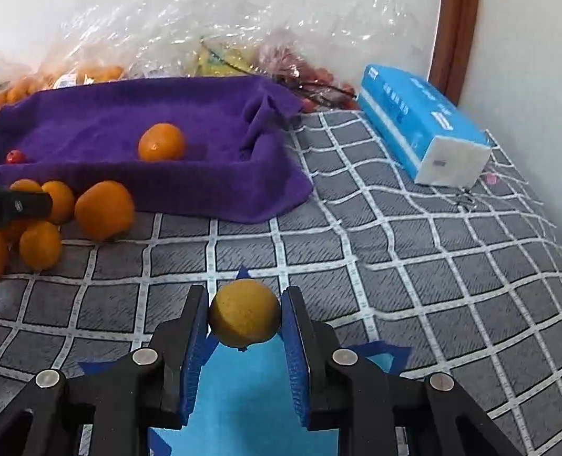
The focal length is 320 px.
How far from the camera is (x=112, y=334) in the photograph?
157 mm

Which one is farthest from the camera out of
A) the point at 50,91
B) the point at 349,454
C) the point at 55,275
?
the point at 50,91

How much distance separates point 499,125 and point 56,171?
1.945 ft

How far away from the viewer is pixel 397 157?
302 mm

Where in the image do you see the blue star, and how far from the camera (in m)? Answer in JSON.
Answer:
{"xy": [243, 444], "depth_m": 0.123}

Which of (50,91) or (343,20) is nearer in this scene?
(50,91)

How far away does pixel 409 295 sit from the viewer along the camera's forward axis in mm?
189

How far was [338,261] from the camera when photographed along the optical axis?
20.1cm

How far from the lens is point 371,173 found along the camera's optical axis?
27.3cm

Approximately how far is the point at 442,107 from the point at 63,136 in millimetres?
419

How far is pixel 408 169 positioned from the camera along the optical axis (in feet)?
0.94

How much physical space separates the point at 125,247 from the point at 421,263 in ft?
0.67

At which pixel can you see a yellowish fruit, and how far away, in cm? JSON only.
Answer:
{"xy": [243, 312], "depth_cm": 11.2}

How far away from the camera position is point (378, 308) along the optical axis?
179 mm

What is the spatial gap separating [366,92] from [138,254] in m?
0.30

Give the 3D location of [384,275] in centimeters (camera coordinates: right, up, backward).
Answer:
(6.7, -3.0, -20.1)

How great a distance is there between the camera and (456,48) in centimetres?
46.7

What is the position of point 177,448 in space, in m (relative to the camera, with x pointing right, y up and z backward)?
(-0.043, -0.100, -0.116)

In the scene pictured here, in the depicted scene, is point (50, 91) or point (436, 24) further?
point (436, 24)
